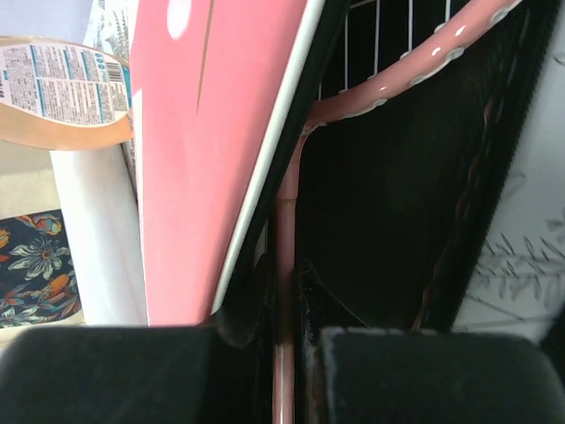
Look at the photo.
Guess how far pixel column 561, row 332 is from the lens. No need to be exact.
The photo places pixel column 561, row 332 at a depth of 9 cm.
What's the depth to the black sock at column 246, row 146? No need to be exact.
I can't answer that: there isn't a black sock in the photo.
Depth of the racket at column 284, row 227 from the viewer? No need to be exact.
The racket at column 284, row 227 is at a depth of 12 cm.
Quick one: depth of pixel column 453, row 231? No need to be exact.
Pixel column 453, row 231 has a depth from the camera of 11 cm.
